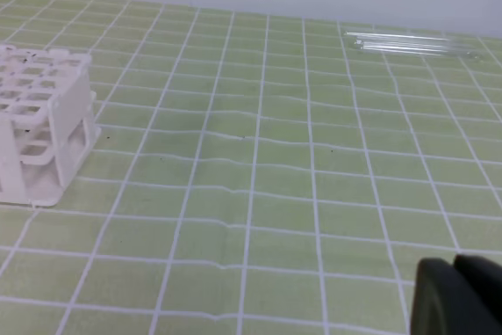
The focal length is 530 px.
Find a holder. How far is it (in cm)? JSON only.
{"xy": [30, 127], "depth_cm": 31.6}
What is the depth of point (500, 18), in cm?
73.6
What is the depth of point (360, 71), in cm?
60.0
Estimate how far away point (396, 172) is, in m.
0.432
